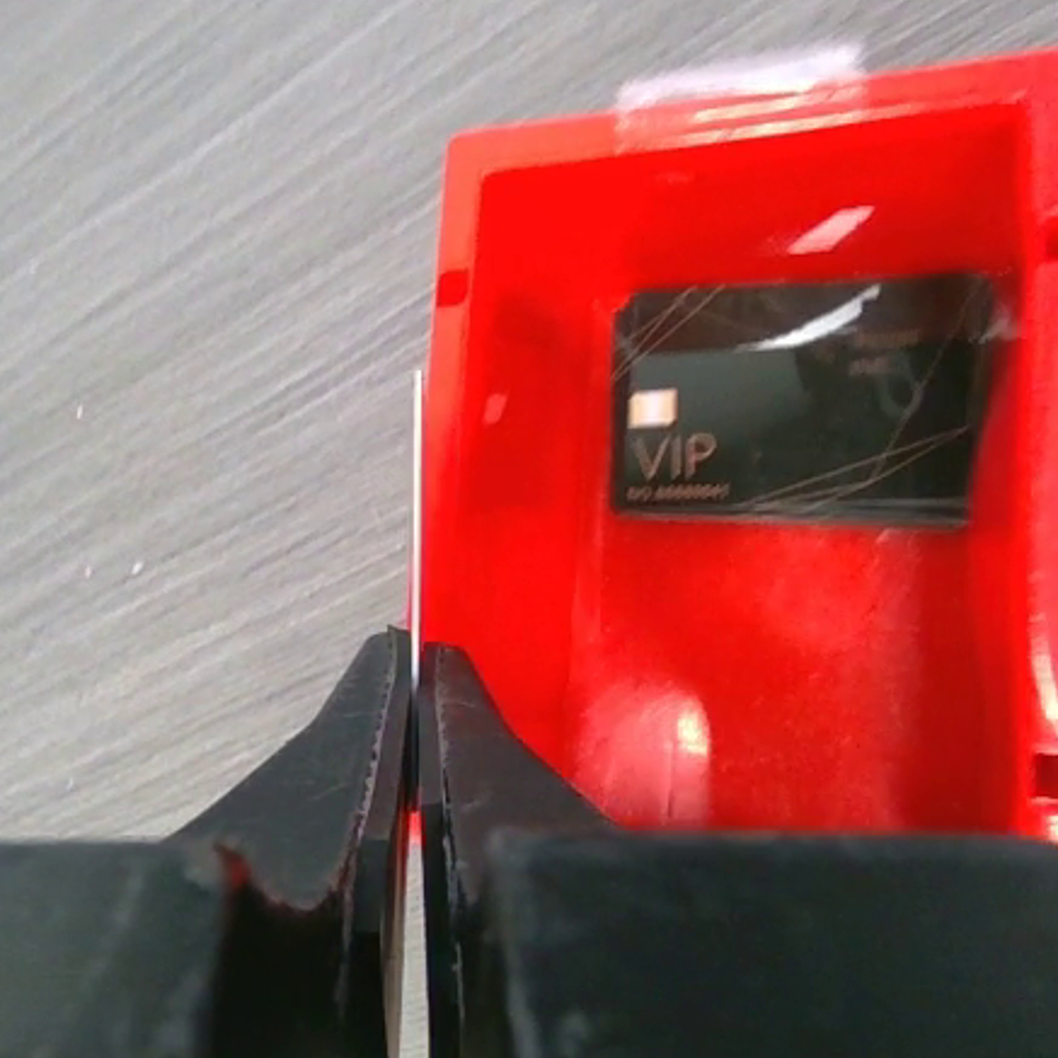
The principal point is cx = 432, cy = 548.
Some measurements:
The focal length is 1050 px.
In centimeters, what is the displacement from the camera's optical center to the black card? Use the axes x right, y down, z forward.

(8.9, -3.8, 25.3)

